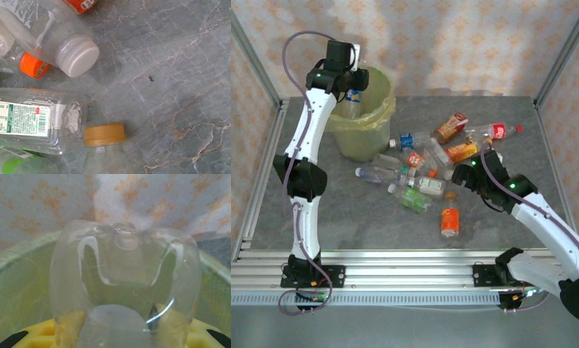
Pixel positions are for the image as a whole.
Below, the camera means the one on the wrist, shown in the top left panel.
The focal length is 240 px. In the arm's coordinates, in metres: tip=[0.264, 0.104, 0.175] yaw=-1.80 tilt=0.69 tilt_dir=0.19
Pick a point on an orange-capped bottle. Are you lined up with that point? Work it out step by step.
Orange-capped bottle: pixel (107, 168)
Where the gripper would land if it went straight down: (165, 129)
Offset right in the image ≈ -0.046 m
Offset up in the image ≈ -0.031 m
Image right, in the arm's axes = (cos(yaw), sin(yaw)) = (cos(-1.80), sin(-1.80)) = (-0.227, -0.974)
Image up, in the arm's axes = (-sin(yaw), cos(yaw)) = (0.974, -0.227)
Move = offset right * image right + offset up * image up = -0.046 * (-0.227, -0.974) + (-0.031) * (0.974, -0.227) = (-0.020, 0.052) m
Goal = tip + move = (0.264, 0.104) + (-0.020, 0.052) = (0.244, 0.156) m
Length of the move = sqrt((-0.020)^2 + 0.052^2) = 0.056 m
Lined up (within 0.02 m)? 0.056 >= 0.02, so no
